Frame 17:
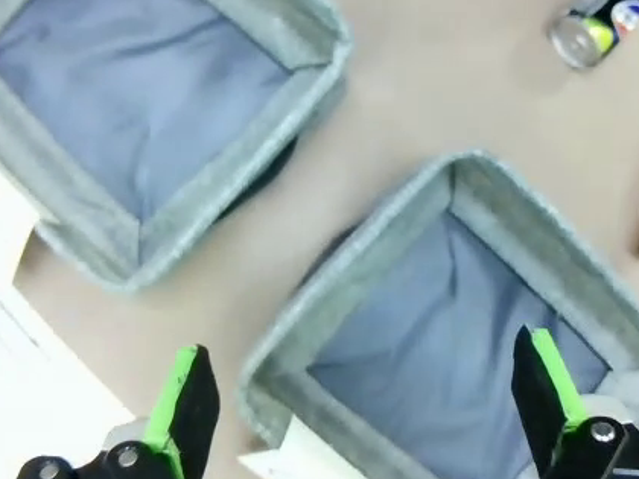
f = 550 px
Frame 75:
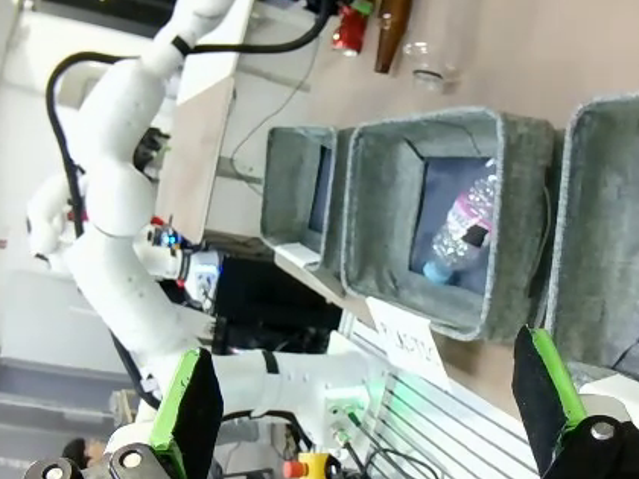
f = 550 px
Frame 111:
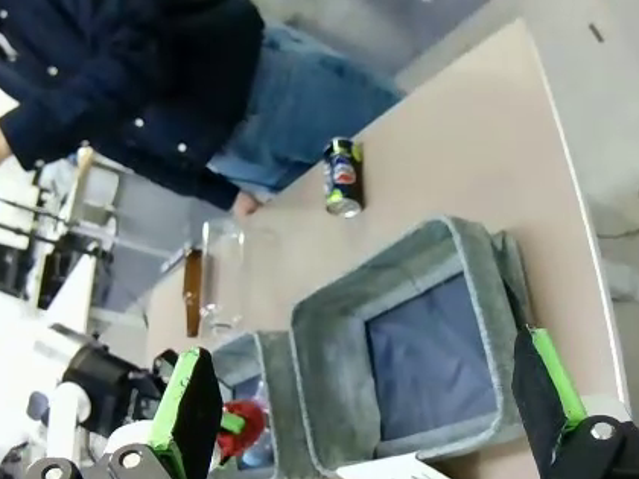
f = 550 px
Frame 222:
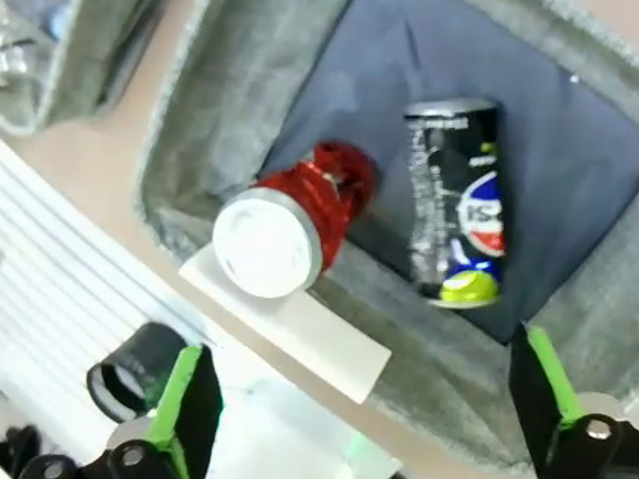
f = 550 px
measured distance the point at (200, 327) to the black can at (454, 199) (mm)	402
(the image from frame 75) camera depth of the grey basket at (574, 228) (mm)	409
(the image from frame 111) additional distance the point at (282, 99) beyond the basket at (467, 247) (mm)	486
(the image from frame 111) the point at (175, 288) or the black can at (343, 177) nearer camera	black can at (343, 177)
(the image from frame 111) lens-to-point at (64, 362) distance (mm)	522
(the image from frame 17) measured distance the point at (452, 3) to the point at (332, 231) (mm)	214
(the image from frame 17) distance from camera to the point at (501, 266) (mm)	415
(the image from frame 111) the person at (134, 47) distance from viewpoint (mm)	728
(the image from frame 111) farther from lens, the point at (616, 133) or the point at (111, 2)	point at (616, 133)
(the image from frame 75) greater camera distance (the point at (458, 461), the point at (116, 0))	point at (116, 0)
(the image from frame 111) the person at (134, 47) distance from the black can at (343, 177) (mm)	356
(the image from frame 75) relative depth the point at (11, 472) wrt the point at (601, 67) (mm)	3324
